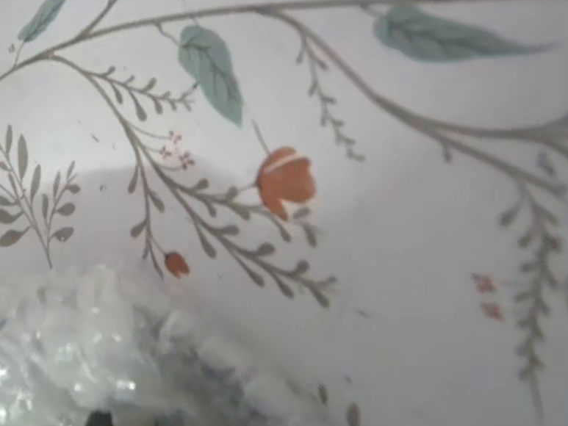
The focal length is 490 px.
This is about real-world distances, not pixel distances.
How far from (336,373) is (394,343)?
1.2cm

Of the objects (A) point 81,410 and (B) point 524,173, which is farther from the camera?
(A) point 81,410

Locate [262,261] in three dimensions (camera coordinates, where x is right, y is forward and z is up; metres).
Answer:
(-0.005, 0.102, -0.009)

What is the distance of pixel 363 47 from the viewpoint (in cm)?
9.2

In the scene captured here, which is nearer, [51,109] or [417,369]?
[417,369]

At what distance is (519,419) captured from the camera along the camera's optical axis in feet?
0.29

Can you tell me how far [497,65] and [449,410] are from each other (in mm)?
51

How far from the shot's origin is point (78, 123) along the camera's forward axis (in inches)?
4.66

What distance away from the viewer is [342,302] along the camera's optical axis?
9.7 centimetres

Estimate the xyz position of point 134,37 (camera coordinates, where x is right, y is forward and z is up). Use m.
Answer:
(-0.035, 0.109, 0.039)

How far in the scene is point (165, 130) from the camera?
0.11m

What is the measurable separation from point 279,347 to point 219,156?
37mm

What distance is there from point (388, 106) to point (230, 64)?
1.23 inches

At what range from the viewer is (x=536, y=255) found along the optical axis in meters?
0.09

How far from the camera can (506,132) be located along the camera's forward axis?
0.282 feet

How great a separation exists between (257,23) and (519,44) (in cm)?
4.2

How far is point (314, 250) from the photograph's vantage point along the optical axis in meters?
0.10

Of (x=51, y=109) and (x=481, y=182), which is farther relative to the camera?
(x=51, y=109)

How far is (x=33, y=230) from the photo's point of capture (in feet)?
0.42

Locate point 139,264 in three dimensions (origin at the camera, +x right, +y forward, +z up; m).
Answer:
(-0.034, 0.114, -0.012)

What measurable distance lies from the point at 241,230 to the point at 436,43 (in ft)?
0.15
